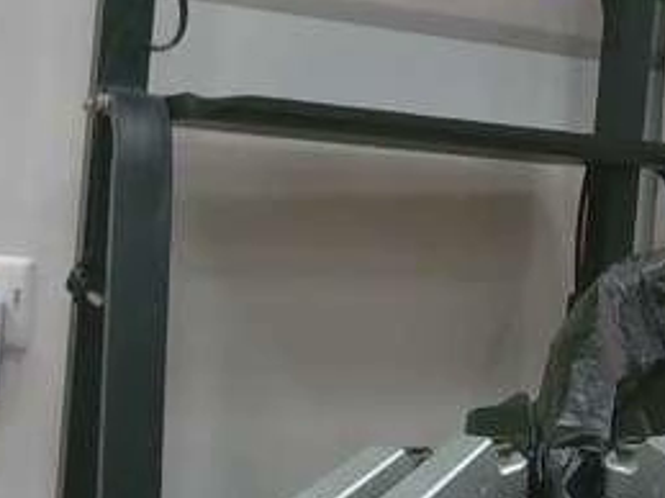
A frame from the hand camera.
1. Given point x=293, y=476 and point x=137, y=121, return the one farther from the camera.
point x=293, y=476
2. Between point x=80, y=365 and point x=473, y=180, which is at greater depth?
point x=473, y=180
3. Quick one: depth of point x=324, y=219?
approximately 1077 millimetres
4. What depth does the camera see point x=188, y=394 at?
approximately 1052 millimetres
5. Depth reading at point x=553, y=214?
approximately 1167 millimetres
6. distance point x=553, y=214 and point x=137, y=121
approximately 571 millimetres
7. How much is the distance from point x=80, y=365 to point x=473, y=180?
approximately 472 millimetres
